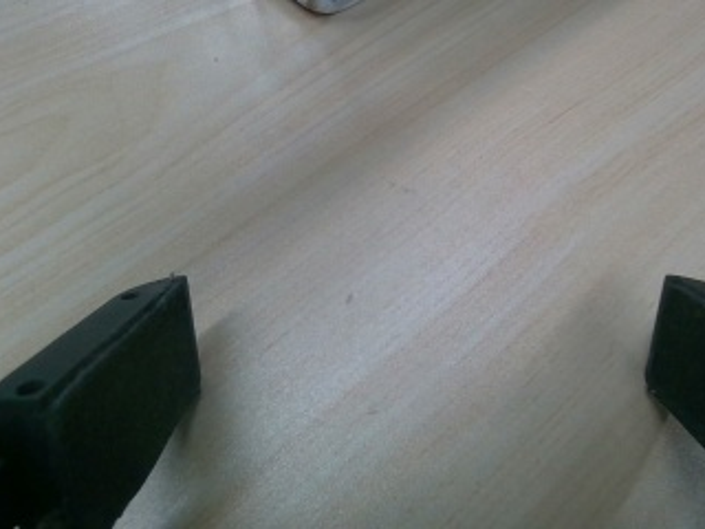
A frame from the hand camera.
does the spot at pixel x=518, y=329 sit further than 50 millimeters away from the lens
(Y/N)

Y

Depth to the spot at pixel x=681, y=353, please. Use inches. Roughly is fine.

3 inches

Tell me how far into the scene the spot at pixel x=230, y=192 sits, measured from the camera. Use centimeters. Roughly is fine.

13 centimeters

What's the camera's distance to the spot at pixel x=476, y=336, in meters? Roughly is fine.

0.11 meters

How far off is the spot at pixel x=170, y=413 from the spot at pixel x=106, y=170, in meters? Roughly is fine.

0.08 meters

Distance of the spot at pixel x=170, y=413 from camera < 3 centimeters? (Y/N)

N

